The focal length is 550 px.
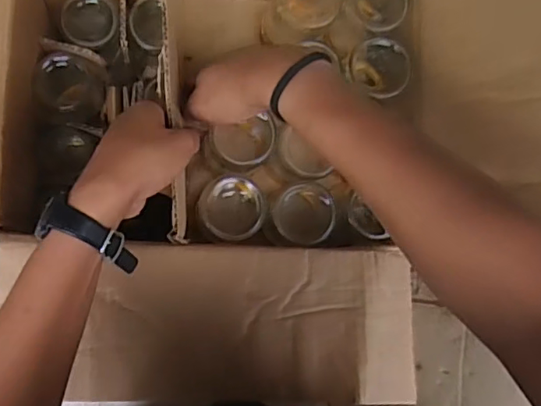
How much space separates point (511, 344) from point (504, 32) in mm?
254

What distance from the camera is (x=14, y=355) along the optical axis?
0.969ft

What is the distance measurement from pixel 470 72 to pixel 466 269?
0.219 metres

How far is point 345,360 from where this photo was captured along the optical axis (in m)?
0.455

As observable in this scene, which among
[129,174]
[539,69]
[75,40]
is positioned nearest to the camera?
[129,174]

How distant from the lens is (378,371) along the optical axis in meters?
0.457

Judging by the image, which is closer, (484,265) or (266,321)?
(484,265)

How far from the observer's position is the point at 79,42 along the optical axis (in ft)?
1.786

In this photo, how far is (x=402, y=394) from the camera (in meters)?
0.459

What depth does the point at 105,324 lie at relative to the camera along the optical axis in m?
0.429

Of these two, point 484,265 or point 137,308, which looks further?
point 137,308

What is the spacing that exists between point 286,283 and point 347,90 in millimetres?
176

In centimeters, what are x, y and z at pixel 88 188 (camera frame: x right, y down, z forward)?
(-11.3, -0.9, 33.1)

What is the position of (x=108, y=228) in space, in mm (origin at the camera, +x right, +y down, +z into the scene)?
(-102, 16, 335)

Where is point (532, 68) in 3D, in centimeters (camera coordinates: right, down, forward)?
(19.2, -9.8, 43.2)

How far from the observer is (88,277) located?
13.28 inches

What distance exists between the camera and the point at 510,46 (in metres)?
0.444

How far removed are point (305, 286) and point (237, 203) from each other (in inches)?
3.61

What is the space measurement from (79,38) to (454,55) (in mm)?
360

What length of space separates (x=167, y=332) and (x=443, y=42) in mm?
335

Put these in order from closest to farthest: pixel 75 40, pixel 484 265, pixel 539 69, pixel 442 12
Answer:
pixel 484 265 < pixel 539 69 < pixel 442 12 < pixel 75 40

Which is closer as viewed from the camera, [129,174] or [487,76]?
[129,174]

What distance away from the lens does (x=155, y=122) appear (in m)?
0.391
